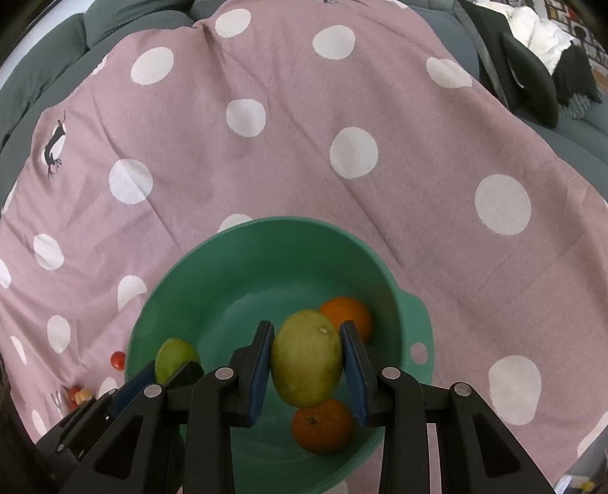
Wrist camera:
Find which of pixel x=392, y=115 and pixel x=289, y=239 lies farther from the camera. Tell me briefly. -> Pixel x=392, y=115 is more distant.
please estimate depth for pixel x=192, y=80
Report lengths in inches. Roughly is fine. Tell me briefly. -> Roughly 10 in from the viewpoint.
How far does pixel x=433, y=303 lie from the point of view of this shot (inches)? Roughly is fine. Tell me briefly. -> About 8 in.
